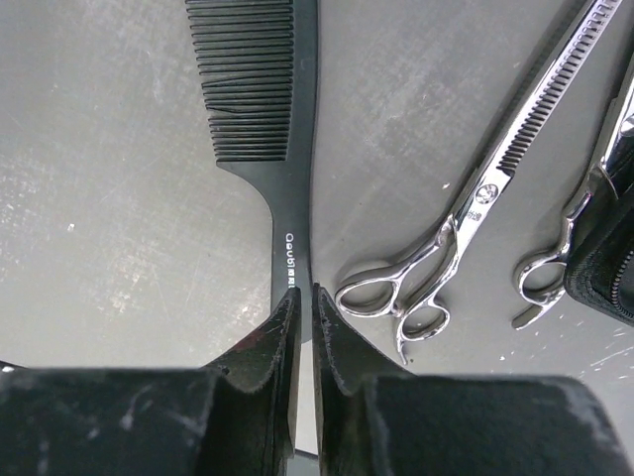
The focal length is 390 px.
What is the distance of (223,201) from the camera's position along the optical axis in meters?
0.144

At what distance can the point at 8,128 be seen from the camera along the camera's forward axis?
126 millimetres

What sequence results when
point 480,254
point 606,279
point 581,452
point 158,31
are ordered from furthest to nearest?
point 480,254, point 606,279, point 158,31, point 581,452

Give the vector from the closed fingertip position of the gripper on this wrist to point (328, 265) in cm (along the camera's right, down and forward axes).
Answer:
(0.8, -1.0, 1.3)

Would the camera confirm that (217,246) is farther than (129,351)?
No

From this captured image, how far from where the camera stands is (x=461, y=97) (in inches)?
4.86

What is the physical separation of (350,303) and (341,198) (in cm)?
5.2

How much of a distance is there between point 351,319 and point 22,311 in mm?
150

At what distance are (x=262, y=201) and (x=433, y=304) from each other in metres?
0.087

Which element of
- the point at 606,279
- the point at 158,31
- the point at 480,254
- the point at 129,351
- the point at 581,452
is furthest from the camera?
the point at 129,351

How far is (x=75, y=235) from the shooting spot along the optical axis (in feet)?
0.496

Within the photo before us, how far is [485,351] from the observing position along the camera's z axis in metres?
0.197

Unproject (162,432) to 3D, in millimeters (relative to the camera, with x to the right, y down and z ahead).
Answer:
(-12, 15, 30)

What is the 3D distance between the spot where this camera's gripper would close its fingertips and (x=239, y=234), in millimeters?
35

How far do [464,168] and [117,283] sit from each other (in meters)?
0.148

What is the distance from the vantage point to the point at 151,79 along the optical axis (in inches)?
4.66

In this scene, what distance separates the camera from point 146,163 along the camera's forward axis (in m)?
0.134

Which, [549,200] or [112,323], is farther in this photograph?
[112,323]

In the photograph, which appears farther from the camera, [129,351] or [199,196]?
[129,351]

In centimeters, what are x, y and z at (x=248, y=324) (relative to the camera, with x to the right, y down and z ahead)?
(-3.2, 3.9, 18.2)

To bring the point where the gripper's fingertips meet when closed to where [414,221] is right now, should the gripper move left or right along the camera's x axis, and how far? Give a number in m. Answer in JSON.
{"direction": "right", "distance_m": 0.041}

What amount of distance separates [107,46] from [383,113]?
0.086 meters

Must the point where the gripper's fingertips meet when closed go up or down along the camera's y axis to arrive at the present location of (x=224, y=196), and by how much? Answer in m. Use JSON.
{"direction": "up", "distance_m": 0.036}

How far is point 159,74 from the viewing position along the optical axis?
0.386ft

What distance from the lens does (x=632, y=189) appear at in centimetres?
12.9

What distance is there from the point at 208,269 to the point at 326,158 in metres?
0.069

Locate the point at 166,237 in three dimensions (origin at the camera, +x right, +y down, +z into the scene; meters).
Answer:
(-0.059, -0.002, 0.153)
